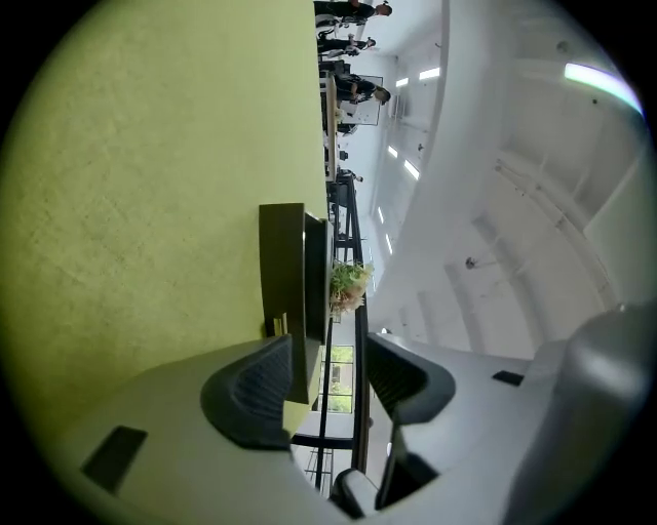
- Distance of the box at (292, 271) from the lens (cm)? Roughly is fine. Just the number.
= 13
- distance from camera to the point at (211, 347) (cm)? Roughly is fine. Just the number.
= 7
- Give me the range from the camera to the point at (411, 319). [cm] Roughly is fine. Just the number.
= 452
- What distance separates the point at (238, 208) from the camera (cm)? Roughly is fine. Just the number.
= 10
